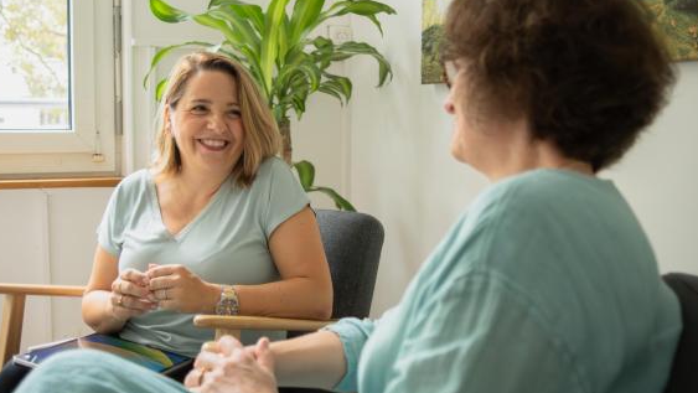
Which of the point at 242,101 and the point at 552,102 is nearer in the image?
the point at 552,102

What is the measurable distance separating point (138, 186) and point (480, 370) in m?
1.53

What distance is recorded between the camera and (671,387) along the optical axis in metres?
0.95

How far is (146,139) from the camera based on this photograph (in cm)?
317

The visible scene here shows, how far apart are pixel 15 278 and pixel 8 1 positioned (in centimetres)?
100

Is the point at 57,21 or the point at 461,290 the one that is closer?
the point at 461,290

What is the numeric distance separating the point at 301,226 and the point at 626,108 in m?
1.12

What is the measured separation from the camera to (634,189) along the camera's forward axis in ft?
6.12

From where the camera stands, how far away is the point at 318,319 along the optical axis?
198 cm

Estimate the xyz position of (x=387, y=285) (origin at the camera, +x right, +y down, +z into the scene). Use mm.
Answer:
(145, 336, 3125)

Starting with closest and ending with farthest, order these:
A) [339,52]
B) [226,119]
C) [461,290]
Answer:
[461,290]
[226,119]
[339,52]

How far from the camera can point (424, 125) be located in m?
2.82

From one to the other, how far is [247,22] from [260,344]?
156 centimetres

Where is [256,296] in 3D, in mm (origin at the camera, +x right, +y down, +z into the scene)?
(-212, 229, 1889)

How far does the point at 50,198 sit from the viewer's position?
3.01 metres

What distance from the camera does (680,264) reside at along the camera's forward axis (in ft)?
5.69

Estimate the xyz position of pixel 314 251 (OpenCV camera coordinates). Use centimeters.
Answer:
(-8, 13, 199)

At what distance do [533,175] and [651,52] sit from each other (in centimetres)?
21

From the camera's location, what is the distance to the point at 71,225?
3048mm

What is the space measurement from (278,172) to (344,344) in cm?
69

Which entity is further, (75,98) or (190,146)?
(75,98)

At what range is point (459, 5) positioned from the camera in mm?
1072

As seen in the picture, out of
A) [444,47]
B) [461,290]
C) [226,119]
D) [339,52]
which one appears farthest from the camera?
[339,52]
